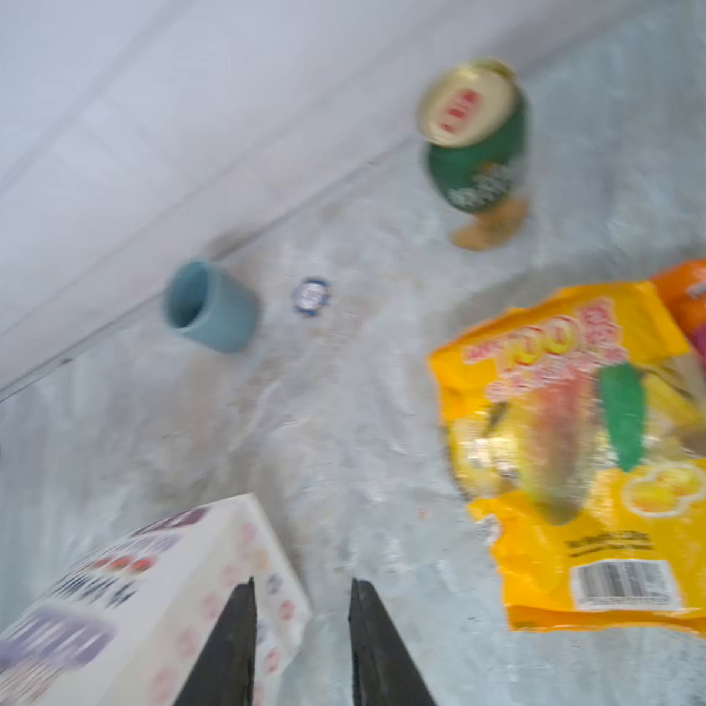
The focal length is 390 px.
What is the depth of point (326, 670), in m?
0.321
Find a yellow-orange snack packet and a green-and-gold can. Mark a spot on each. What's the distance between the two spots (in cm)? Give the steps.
Yellow-orange snack packet: at (602, 462), depth ≈ 22.2 cm
Green-and-gold can: at (472, 106), depth ≈ 23.7 cm
Difference in the image plane ≈ 20.8 cm
Depth difference = 23.7 - 22.2 = 1.5 cm
Straight-line distance = √(difference in the image plane² + depth difference²) = √(20.8² + 1.5²) = 20.9 cm
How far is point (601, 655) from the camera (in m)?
0.241
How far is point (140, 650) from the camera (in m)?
0.219
